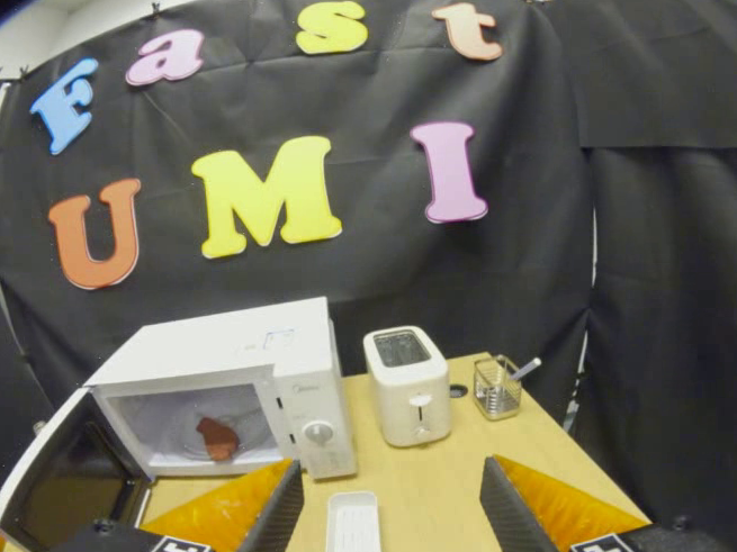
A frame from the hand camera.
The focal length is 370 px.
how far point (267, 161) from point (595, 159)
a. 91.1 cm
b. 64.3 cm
a

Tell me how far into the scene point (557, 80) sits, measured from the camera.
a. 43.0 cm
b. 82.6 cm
b

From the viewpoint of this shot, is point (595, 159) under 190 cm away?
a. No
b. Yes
b

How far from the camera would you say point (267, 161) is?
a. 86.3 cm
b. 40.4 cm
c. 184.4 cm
a

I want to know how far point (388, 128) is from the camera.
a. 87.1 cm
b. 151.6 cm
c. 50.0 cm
a

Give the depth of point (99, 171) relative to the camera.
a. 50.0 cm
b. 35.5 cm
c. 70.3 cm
c

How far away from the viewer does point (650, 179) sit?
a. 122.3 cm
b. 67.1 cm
b

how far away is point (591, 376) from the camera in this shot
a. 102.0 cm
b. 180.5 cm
a

